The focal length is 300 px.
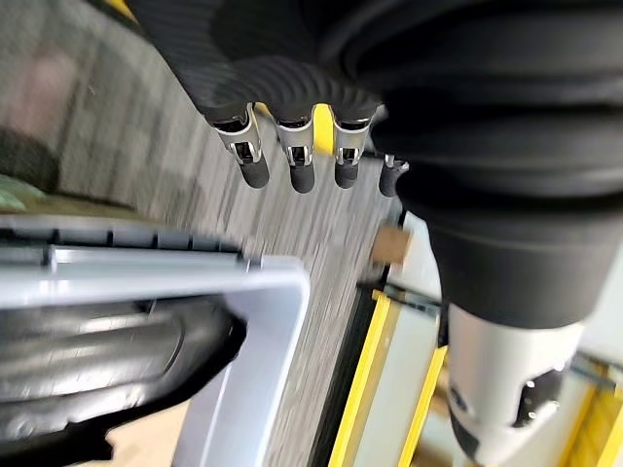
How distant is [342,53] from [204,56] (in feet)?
0.120

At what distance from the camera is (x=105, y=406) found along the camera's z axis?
0.865 feet

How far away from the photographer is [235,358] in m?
0.376

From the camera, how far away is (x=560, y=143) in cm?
4.6

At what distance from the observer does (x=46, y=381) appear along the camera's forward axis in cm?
22.6

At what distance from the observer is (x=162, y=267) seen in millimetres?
212

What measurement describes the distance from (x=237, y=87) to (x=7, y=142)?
643 millimetres

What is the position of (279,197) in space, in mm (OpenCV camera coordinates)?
(-124, -174, 977)

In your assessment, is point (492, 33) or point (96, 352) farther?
point (96, 352)

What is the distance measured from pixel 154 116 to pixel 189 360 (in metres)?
0.561

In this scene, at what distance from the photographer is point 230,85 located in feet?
0.281

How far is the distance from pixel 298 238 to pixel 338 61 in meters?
1.044

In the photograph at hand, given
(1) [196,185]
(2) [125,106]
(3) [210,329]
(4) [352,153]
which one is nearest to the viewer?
(4) [352,153]

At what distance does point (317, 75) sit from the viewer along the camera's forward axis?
79 millimetres

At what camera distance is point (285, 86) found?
8.4 centimetres

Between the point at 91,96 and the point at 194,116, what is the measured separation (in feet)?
0.650

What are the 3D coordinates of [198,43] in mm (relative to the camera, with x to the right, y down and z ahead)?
(-28, -48, 71)

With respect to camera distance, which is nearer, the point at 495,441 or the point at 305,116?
the point at 495,441

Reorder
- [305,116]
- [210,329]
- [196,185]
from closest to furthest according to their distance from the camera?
[305,116], [210,329], [196,185]

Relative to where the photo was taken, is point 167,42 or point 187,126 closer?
point 167,42

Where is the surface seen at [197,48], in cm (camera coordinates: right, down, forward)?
(-2.9, -4.8, 7.2)

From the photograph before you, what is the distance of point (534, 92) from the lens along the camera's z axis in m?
0.045

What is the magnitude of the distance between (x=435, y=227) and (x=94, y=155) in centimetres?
71.2
